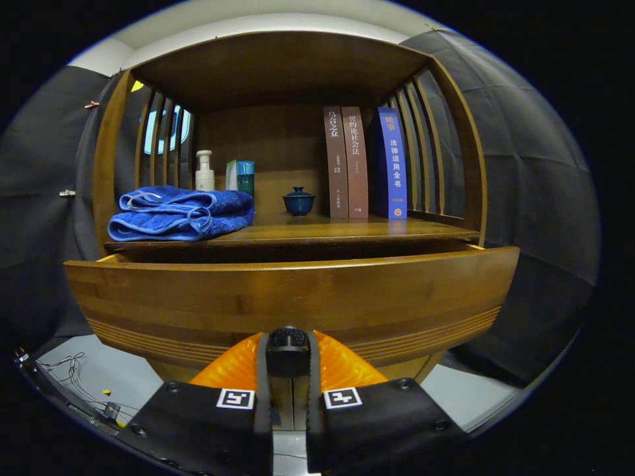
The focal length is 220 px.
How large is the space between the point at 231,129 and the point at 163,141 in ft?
0.70

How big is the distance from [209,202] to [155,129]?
0.28 meters

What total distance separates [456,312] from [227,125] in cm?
67.0

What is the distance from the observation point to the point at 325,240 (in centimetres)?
22.5

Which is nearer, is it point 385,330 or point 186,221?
point 385,330

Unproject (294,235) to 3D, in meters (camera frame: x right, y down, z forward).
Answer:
(-0.026, -0.003, 0.237)

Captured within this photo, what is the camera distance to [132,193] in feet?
0.73

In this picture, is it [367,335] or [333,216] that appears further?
[333,216]

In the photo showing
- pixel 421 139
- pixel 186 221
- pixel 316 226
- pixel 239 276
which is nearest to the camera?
pixel 239 276

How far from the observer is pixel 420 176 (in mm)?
413

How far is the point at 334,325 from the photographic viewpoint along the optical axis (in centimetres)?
15.5

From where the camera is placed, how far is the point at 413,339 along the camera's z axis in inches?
6.55

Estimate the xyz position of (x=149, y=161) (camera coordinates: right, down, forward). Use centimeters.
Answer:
(-32.5, -18.2, 30.8)

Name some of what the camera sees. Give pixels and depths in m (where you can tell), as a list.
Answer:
- blue book [392, 165]: 0.381 m
- tabletop [325, 232]
- drawer knob [289, 342]

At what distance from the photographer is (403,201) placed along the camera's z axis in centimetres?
39.6

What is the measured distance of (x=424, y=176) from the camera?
1.208ft

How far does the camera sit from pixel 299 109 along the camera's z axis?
502mm

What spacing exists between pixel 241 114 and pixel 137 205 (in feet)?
1.45
